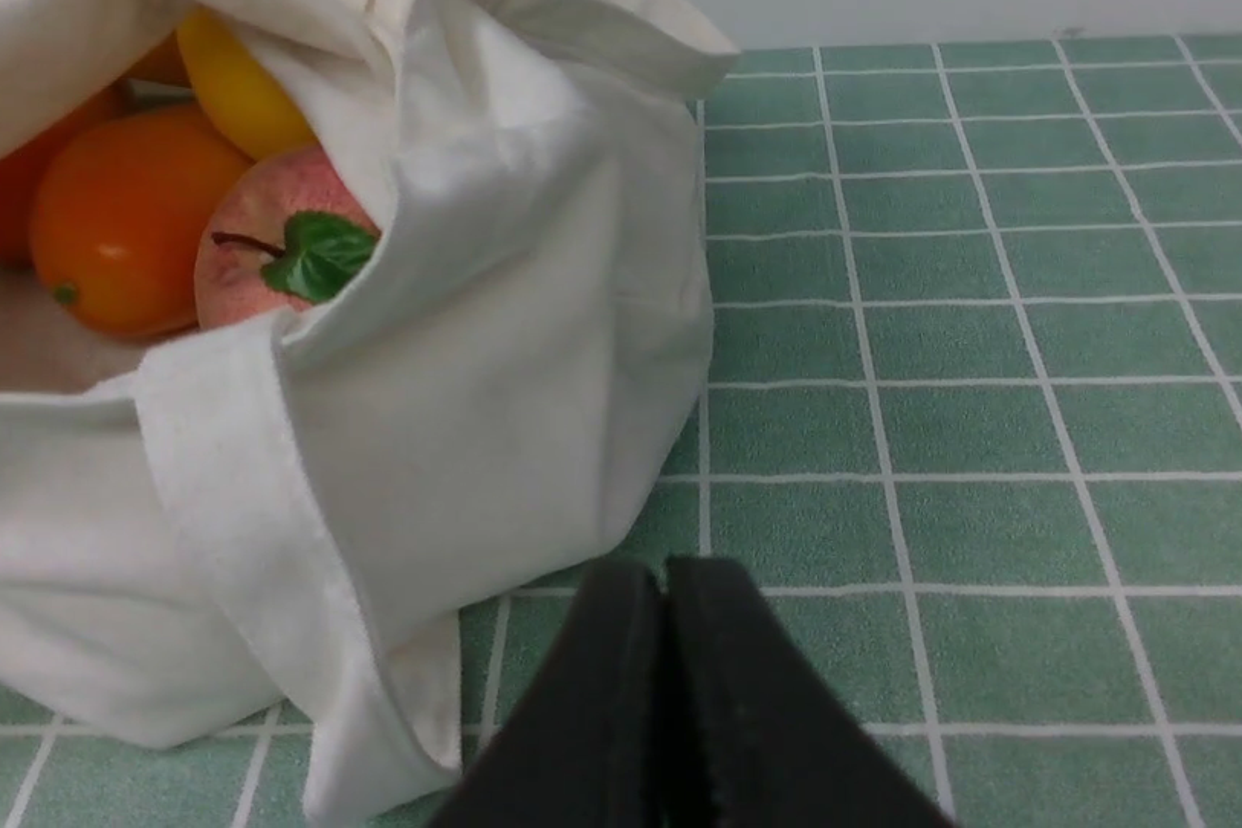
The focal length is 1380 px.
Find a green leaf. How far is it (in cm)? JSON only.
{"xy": [326, 242], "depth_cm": 34.3}
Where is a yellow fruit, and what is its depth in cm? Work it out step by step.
Location: (239, 92)
Edges: (183, 20), (282, 152)
Size in pixels = sqrt((282 - 183)^2 + (152 - 20)^2) = 165 px
True size ≈ 4.3 cm
Depth = focal length * true size / size in pixels = 1380 * 4.3 / 165 = 36.0 cm
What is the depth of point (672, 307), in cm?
34.9
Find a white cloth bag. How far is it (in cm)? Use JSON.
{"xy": [191, 524], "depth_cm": 22.3}
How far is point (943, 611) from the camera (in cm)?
33.7
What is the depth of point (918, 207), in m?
0.483
